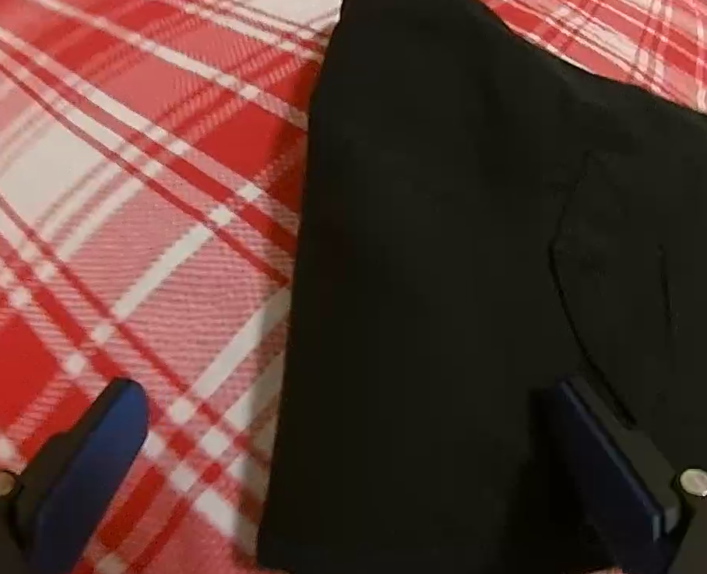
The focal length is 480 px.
1. Using depth, how far is the pants at [515, 222] from the bed at [47, 196]?
approx 17 cm
2. Depth of the pants at [515, 222] from the viewer?
That's 14 cm.
3. What depth would a depth sensor at the camera report for the surface at [328, 442]?
Approximately 11 cm.
4. From this vantage point, how far off is the bed at [47, 196]?
Estimated at 16 cm.
5. Find the distance between the surface at [659, 170] and the camera.
Around 15 cm.
6. Can you tell me which is farther away, the surface at [543, 440] or the surface at [371, 183]?
The surface at [371, 183] is deeper.
7. What distance is the surface at [36, 4] from the camera at?
It's about 23 cm away.
